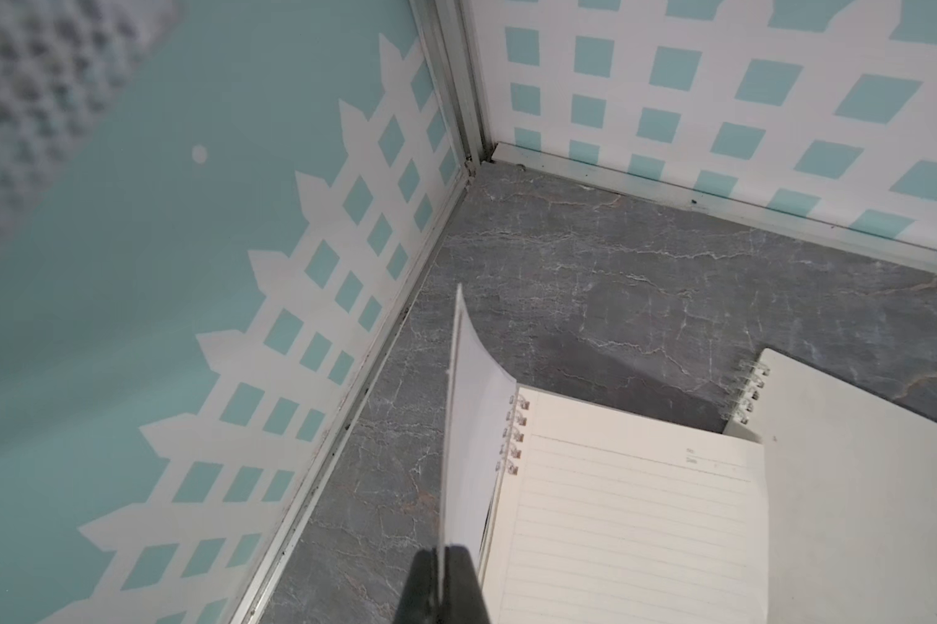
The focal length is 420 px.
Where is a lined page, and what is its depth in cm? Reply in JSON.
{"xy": [625, 577], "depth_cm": 28.5}
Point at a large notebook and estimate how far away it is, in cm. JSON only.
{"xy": [604, 510], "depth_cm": 30.2}
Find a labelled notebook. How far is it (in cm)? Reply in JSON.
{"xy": [893, 500], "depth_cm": 26.9}
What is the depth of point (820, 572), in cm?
26.7
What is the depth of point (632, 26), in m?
0.30
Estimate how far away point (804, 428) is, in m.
0.29
